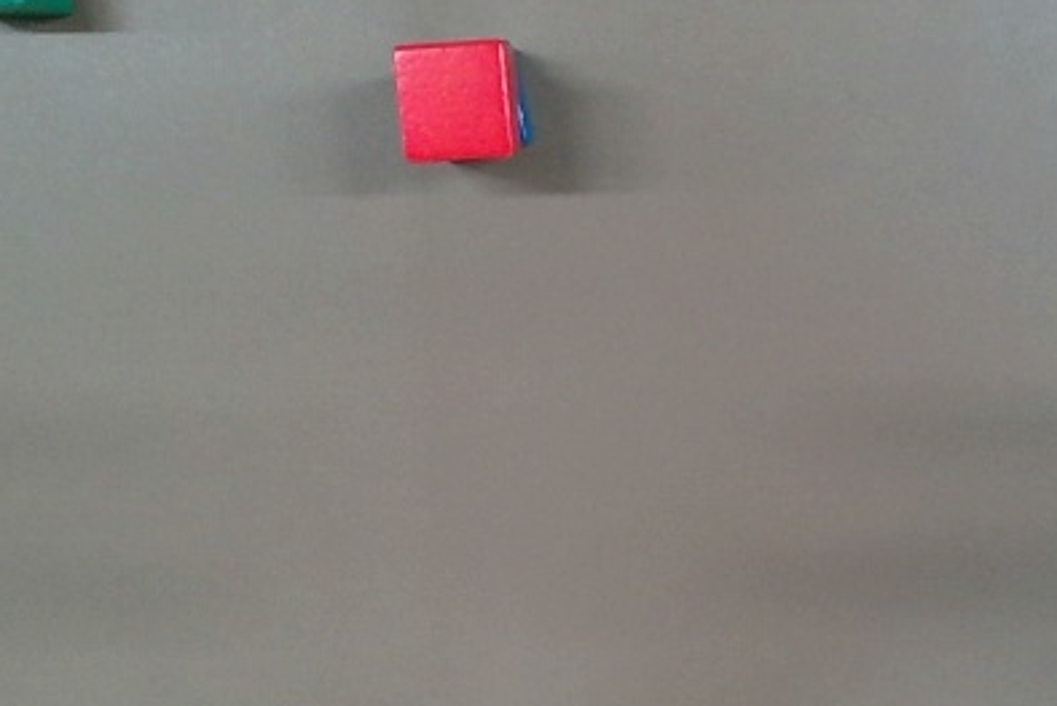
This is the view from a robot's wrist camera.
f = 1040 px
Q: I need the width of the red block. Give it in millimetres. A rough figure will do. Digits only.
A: 55
